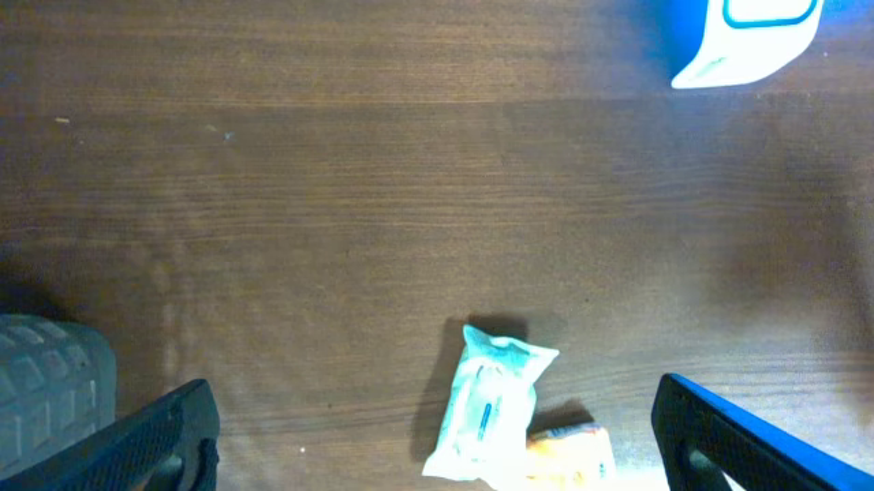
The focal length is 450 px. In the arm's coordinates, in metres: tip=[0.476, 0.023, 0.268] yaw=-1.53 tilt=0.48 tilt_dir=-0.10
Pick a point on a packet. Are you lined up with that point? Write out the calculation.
Packet: at (501, 363)
Spot straight below the gripper: (411, 291)
Offset right in the picture: about 0.070 m
Offset up in the picture: about -0.053 m
Picture right, in the arm's axes = (cos(yaw), sin(yaw)) = (cos(-1.53), sin(-1.53)) = (0.041, -0.999)
Picture up, in the arm's axes = (-sin(yaw), cos(yaw)) = (0.999, 0.041)
Move = offset right * picture right + offset up * picture up = 0.070 * (0.041, -0.999) + (-0.053) * (0.999, 0.041) = (-0.050, -0.072) m
Target = tip + move = (0.476, 0.023) + (-0.050, -0.072) = (0.426, -0.049) m
Distance to move = sqrt((-0.050)^2 + (-0.072)^2) = 0.088 m
Lined up (within 0.02 m)? 0.088 >= 0.02, so no
